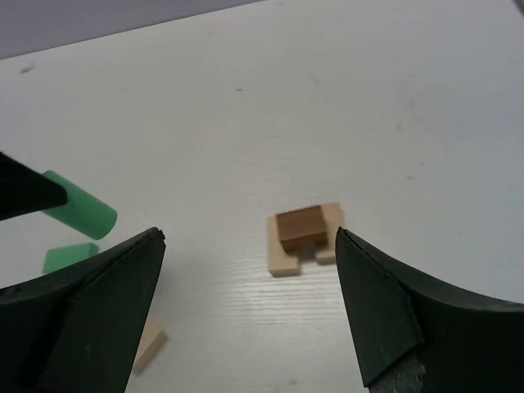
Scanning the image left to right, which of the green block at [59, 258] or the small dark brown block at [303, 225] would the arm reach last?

The small dark brown block

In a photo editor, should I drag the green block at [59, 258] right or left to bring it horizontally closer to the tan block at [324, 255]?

Right

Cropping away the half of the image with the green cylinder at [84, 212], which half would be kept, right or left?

Right

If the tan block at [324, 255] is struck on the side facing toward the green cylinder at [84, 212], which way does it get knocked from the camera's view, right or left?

Right

